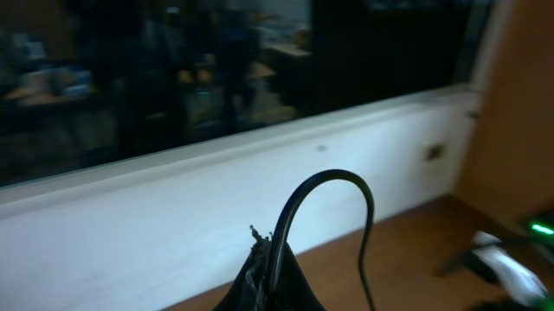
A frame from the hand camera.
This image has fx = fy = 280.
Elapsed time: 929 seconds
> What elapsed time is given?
929 seconds
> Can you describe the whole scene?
The view is dark and tilted, with a white band running across the middle and a dark, reflective window-like area above it. A black cable arches up near the bottom centre, over a brownish surface. On the right there is a brown upright panel, with some blurry dark and pale items and green glints below it.
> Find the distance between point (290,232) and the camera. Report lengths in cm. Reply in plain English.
It's roughly 75.7 cm from the lens.
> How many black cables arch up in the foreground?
There is one arching black cable.
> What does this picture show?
A dim, blurry indoor scene shows a curved black cable in front of a white wall section with a dark glass-like panel above it.
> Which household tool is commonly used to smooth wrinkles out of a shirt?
A clothes iron is commonly used to smooth wrinkles out of a shirt.
